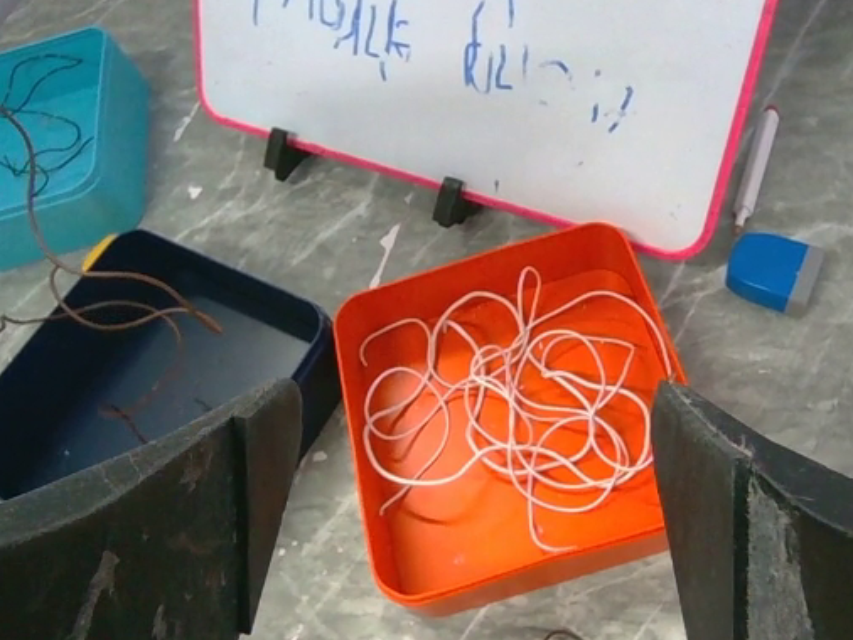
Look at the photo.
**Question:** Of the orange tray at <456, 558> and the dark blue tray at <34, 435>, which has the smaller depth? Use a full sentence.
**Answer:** In the depth comparison of the orange tray at <456, 558> and the dark blue tray at <34, 435>, the closer one is the orange tray.

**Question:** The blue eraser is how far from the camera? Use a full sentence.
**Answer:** In this image, the depth of the blue eraser is roughly 17.7 inches.

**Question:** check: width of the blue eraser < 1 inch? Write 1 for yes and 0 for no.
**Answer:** 0

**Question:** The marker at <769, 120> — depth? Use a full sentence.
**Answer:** The photo places the marker at <769, 120> at a depth of 20.2 inches.

